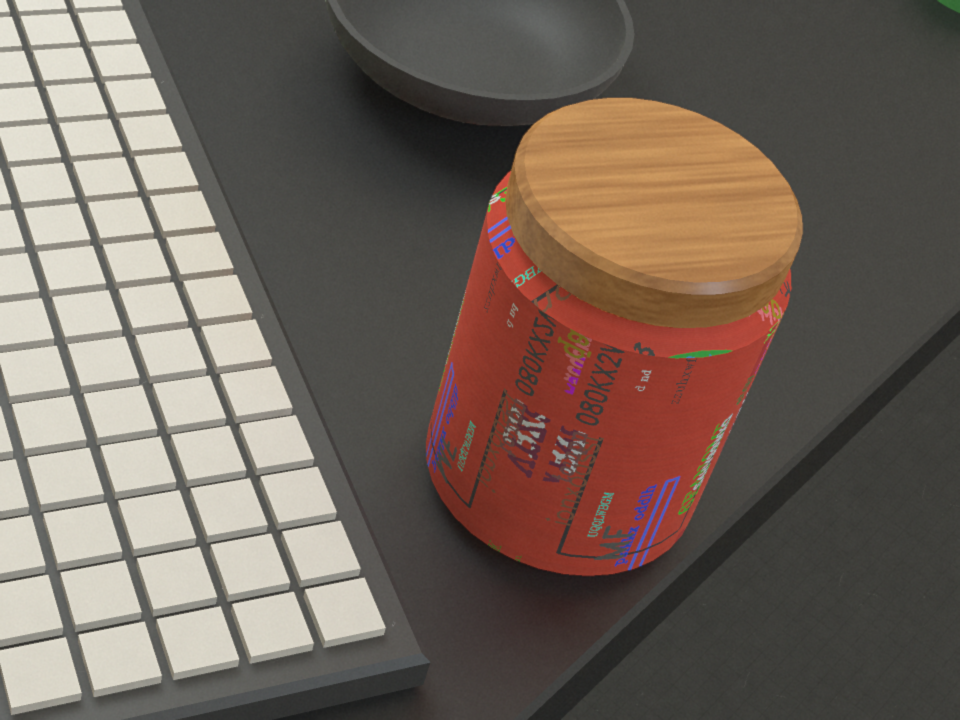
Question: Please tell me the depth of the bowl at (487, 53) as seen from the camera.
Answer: Close to 63.7 cm.

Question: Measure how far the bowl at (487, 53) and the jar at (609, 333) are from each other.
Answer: I get 25.3 cm.

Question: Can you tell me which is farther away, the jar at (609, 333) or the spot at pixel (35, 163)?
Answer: The spot at pixel (35, 163).

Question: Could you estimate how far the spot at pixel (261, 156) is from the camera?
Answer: The depth is 57.6 cm.

